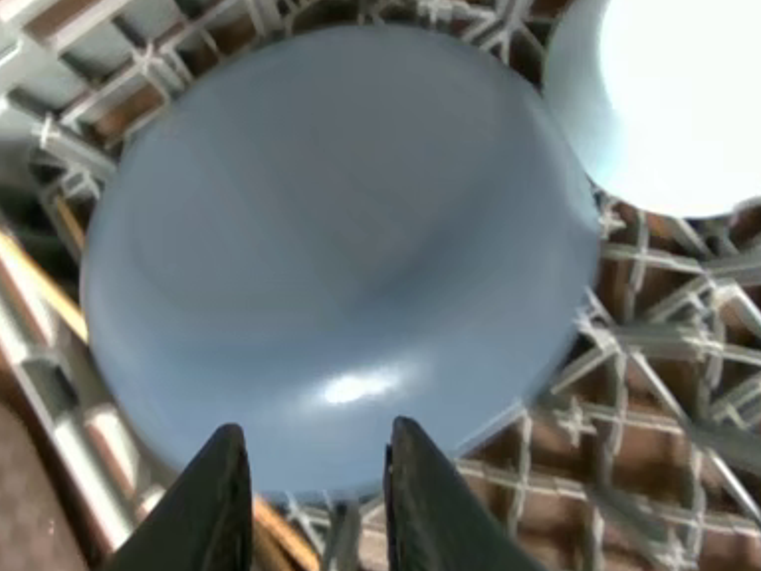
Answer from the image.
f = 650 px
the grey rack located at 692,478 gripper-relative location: 17 centimeters to the right, 15 centimeters down, 15 centimeters forward.
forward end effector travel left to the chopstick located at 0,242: 18 centimeters.
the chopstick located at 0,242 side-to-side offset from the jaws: 13 centimeters to the left.
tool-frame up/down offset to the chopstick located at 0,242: 5 centimeters down.
